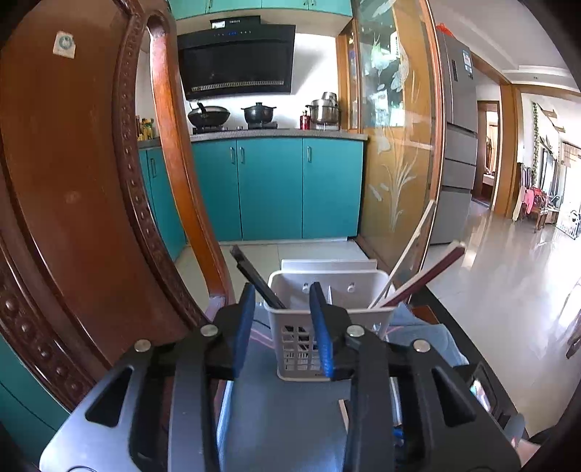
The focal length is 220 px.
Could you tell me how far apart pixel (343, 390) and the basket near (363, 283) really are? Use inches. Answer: 6.3 inches.
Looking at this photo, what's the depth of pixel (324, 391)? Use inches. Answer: 9.9 inches.
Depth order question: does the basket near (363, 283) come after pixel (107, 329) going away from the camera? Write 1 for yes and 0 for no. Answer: 1
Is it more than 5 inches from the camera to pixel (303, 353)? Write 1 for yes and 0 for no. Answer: 1
